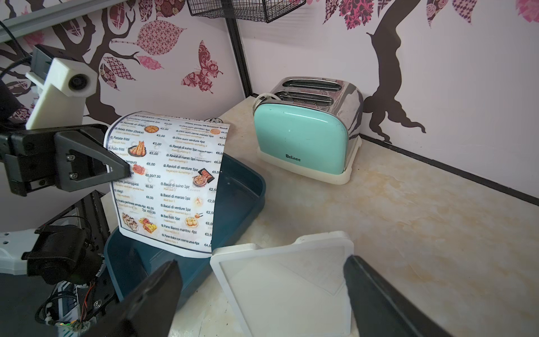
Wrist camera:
**Question:** how far ahead along the gripper direction is the mint toaster
**Answer:** Roughly 35 centimetres ahead of the tips.

**Question:** left or right of the jaws: the mint toaster
**Answer:** Right, I think.

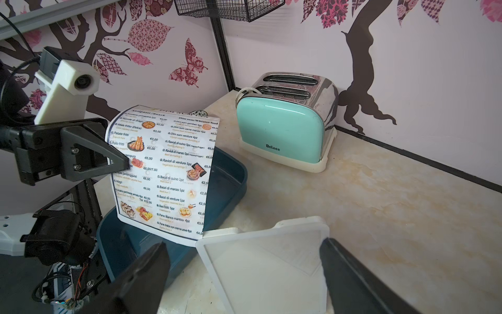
**Question:** how far ahead along the gripper direction is the mint toaster
**Answer:** Roughly 35 centimetres ahead of the tips.

**Question:** left or right of the jaws: the mint toaster
**Answer:** Right, I think.

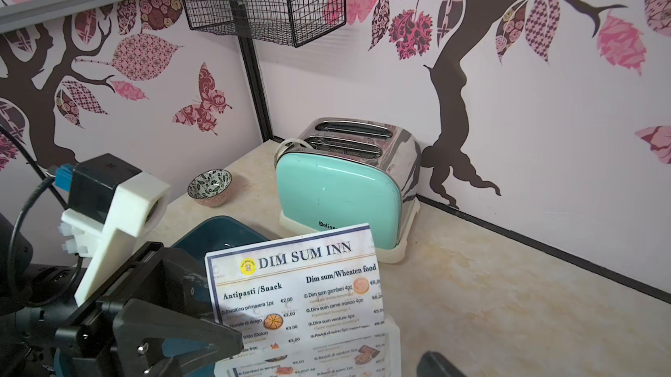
**Question:** how far ahead along the gripper direction is the mint toaster
**Answer:** Roughly 37 centimetres ahead of the tips.

**Question:** left or right of the jaws: the mint toaster
**Answer:** Right, I think.

